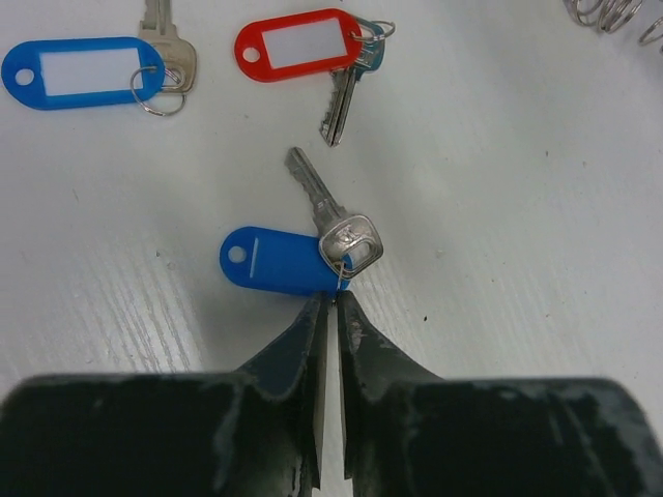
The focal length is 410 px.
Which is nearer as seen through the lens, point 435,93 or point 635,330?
point 435,93

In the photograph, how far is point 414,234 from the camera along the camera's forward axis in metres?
0.161

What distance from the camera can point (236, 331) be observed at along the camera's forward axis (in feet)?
0.466

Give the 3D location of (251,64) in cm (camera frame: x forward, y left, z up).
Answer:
(14.6, 3.1, 6.6)

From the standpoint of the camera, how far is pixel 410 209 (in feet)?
0.527

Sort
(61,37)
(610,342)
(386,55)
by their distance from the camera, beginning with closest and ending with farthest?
(61,37) < (386,55) < (610,342)

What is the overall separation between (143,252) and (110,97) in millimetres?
52

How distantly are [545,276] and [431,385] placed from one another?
0.540 ft

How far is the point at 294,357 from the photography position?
3.43 inches

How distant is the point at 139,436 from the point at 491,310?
15.9cm

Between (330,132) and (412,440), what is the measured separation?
5.20 inches

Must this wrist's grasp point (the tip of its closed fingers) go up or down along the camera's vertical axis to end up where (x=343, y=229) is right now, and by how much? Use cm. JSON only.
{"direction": "up", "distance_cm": 2.6}

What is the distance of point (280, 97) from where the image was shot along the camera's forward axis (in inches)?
5.88

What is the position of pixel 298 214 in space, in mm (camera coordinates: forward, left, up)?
(149, 14, 12)

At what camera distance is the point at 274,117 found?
0.148 metres

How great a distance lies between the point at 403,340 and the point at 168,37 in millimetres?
140

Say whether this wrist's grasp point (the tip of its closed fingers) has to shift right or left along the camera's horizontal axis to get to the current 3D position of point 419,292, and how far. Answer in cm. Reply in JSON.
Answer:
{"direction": "right", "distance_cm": 3.4}

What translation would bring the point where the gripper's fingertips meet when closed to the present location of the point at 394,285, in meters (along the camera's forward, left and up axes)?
(0.008, -0.024, 0.005)

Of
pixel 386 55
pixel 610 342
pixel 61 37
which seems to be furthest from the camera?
pixel 610 342

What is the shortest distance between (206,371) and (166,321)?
22 millimetres

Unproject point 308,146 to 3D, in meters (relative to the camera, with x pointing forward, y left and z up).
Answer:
(0.151, 0.011, 0.038)

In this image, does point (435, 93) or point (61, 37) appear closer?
point (61, 37)

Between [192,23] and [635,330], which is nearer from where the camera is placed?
[192,23]

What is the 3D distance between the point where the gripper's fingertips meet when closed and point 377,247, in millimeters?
26

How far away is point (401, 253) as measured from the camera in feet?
0.521

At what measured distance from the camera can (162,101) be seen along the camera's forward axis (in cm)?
13.9

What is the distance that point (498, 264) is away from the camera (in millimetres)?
170
